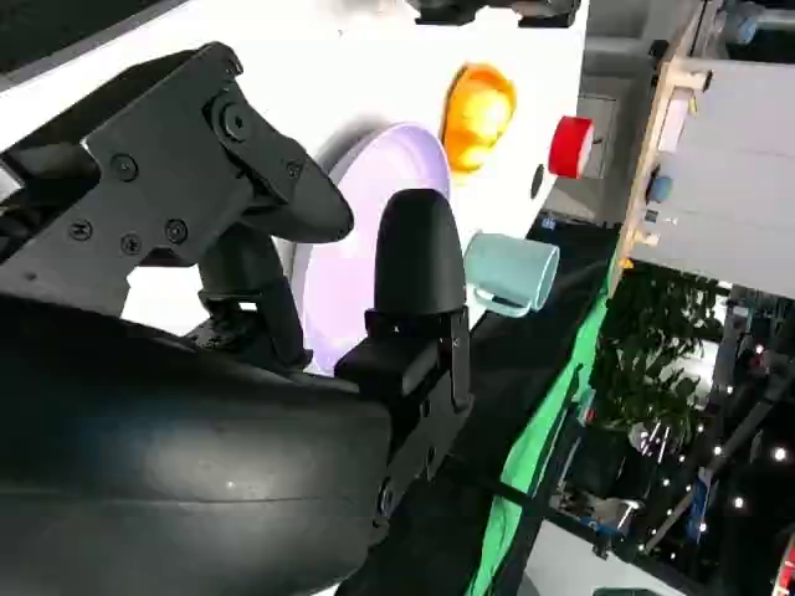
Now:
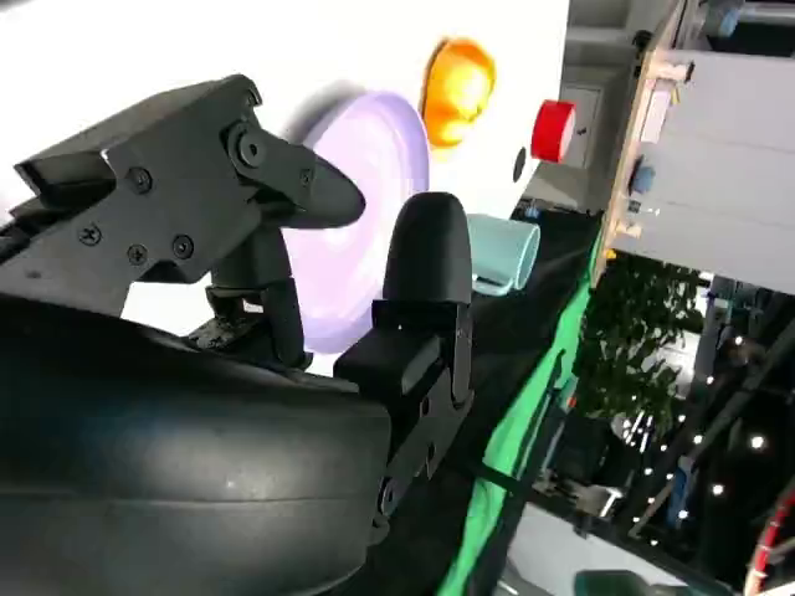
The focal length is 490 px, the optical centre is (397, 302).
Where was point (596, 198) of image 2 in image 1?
[613, 208]
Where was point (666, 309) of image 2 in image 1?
[684, 318]
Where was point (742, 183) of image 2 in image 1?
[762, 191]
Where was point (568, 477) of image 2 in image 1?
[584, 488]
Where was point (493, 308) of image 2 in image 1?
[509, 322]
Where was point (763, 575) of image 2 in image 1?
[786, 592]
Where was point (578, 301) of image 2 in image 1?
[595, 315]
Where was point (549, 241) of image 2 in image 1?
[567, 255]
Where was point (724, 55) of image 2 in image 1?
[743, 63]
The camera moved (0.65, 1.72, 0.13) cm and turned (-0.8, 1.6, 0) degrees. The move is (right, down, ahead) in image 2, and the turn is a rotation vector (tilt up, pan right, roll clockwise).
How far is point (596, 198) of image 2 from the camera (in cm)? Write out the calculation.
Match in image 1: (613, 208)
Lens distortion: small
Without the rotation = (613, 208) rotated by (0.8, -1.6, 0) degrees = (597, 202)
Parallax in y = 202 - 198 = 4 px, too small to triangulate
Depth ≈ 231.8 cm
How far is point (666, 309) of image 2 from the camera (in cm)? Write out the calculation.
Match in image 1: (684, 318)
Lens distortion: small
Without the rotation = (684, 318) rotated by (0.8, -1.6, 0) degrees = (666, 311)
Parallax in y = 311 - 309 = 2 px, too small to triangulate
Depth ≈ 397.8 cm
